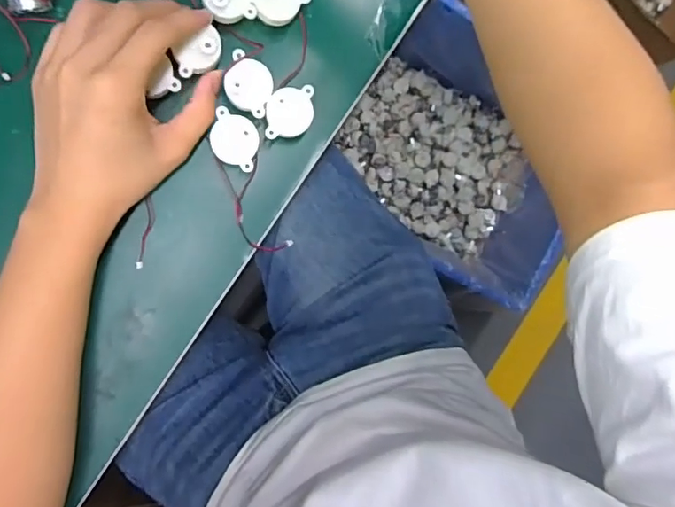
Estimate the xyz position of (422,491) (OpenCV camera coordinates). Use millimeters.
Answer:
(54, 149, 322)

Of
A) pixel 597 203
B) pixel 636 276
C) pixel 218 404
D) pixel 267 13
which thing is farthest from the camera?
pixel 218 404

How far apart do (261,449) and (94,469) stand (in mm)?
181

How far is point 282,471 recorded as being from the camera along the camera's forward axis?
0.441 metres

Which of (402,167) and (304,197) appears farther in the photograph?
(402,167)

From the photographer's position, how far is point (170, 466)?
1.775 feet

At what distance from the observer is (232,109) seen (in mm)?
353

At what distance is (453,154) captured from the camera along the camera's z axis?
1077 millimetres

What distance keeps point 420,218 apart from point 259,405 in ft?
2.156

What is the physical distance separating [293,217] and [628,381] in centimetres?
39.1

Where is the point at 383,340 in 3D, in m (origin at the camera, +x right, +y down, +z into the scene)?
(0.049, 0.095, 0.556)

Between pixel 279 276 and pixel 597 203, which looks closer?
pixel 597 203

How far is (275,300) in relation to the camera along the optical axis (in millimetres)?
606

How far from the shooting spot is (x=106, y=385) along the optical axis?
36.1 centimetres

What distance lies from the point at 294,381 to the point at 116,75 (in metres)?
0.355

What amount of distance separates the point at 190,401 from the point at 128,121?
0.349 meters

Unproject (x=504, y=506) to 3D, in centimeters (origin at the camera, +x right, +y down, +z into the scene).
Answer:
(9.0, 13.6, 27.7)

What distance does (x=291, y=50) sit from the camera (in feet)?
1.315

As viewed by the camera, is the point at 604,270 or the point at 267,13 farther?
the point at 267,13

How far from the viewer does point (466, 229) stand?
1108mm

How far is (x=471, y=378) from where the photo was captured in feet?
1.917

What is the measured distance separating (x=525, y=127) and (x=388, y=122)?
2.554 ft

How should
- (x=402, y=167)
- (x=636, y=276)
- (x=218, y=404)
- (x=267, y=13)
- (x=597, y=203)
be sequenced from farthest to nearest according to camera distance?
(x=402, y=167) → (x=218, y=404) → (x=267, y=13) → (x=597, y=203) → (x=636, y=276)
